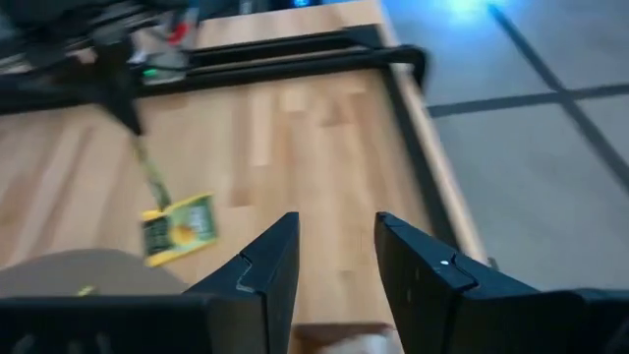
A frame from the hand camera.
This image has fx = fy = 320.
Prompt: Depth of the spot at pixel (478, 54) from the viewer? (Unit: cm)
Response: 176.0

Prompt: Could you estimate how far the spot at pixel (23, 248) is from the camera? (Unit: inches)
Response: 13.6

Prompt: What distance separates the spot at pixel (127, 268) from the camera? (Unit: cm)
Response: 32.4

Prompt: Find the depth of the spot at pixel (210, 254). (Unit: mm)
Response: 326

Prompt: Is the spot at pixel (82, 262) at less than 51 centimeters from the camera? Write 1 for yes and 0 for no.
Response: 1

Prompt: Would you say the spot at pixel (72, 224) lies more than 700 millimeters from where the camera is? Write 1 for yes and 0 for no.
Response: 0

